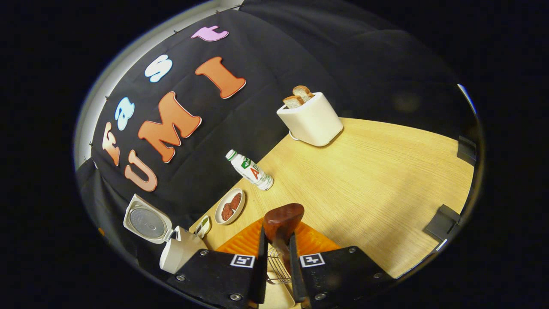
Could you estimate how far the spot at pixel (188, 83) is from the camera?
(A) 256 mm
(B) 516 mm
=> B
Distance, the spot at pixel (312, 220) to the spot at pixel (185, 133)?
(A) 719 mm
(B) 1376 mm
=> A
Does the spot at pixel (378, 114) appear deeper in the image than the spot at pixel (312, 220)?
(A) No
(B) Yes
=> B
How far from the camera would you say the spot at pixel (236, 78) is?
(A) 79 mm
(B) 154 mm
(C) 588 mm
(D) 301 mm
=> C
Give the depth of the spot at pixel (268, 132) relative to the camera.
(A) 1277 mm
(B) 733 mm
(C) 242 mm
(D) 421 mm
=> B
